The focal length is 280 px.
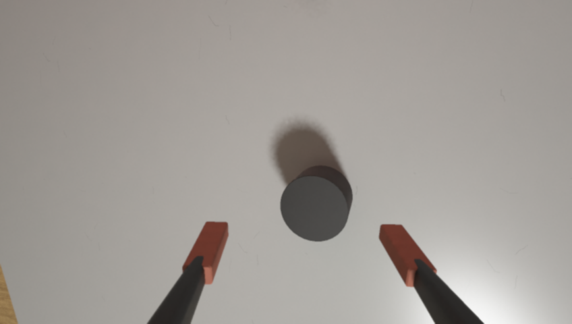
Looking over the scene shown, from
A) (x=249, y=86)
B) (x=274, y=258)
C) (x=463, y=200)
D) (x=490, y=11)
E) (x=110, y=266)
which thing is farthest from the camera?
(x=110, y=266)

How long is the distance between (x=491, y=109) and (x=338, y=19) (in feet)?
0.48

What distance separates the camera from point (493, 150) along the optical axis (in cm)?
23.4

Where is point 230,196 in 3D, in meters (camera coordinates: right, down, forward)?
(-0.063, 0.039, 0.321)

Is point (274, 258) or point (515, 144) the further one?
point (274, 258)

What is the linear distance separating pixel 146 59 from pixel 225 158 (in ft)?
0.47

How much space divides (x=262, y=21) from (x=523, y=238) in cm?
29.9

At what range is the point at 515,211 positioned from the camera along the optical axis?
0.24 metres

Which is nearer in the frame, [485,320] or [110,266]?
[485,320]

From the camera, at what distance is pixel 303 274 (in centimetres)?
31.2

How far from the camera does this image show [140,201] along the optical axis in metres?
0.36

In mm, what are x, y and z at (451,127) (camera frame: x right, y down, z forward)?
(139, -29, 240)

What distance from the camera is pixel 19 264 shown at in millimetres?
474

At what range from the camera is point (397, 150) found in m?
0.26

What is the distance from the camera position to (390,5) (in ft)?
0.77

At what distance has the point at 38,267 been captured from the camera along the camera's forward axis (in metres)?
0.46

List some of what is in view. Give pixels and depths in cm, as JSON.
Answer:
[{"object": "cylinder", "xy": [317, 203], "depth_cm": 24.6}]

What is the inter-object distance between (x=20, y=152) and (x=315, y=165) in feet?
1.44
